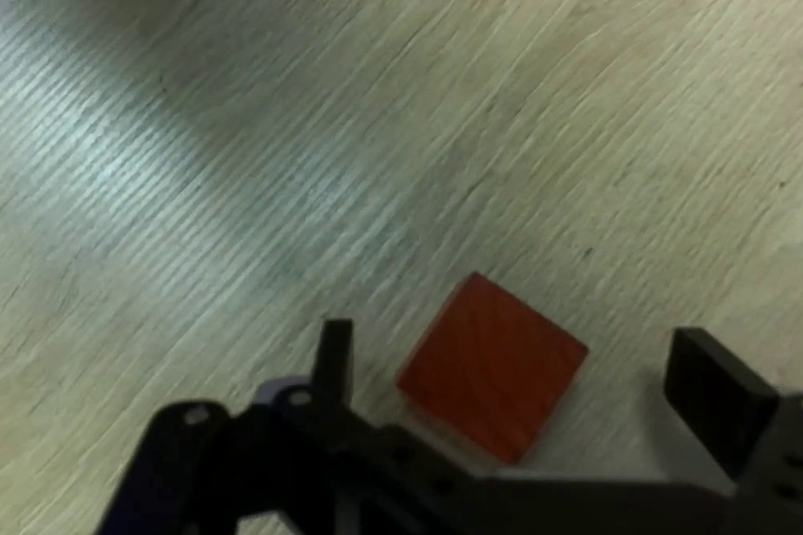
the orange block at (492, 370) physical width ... 0.044 m
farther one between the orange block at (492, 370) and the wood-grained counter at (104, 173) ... the wood-grained counter
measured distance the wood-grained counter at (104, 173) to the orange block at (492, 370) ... 0.147 m
